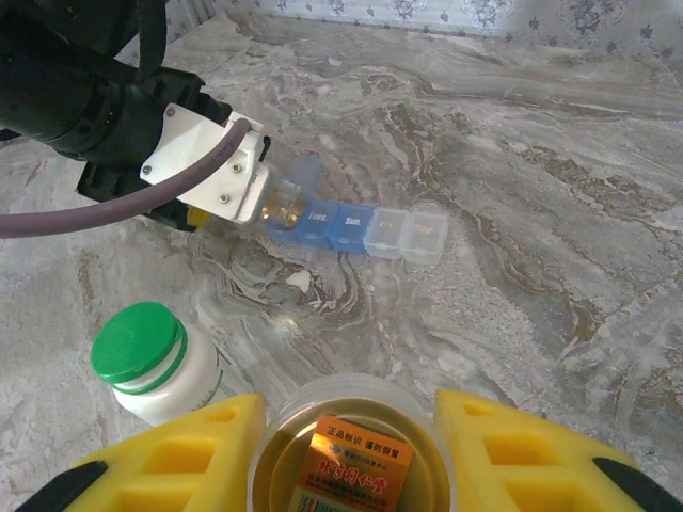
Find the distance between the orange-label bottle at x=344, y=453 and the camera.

The distance from the camera to the orange-label bottle at x=344, y=453 is 74 mm.

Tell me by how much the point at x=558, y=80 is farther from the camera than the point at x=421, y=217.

The extra depth of the point at x=558, y=80 over the point at x=421, y=217 is 96 mm.

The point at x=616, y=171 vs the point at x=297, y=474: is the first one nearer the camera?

no

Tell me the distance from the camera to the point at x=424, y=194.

The point at x=424, y=194 appears at a camera distance of 365 mm.

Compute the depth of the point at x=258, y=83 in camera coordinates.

From the lens, the point at x=258, y=83 is about 554 mm away.

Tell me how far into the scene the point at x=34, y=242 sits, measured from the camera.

Looking through the camera, the point at x=34, y=242 is about 421 mm away.

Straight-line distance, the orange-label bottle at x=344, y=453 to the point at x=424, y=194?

Between the orange-label bottle at x=344, y=453 and the point at x=424, y=194, the distance is 313 mm.

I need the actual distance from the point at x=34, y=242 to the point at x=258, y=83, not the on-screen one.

A string stretched from the point at x=34, y=242 to the point at x=258, y=83 would measure 325 mm.

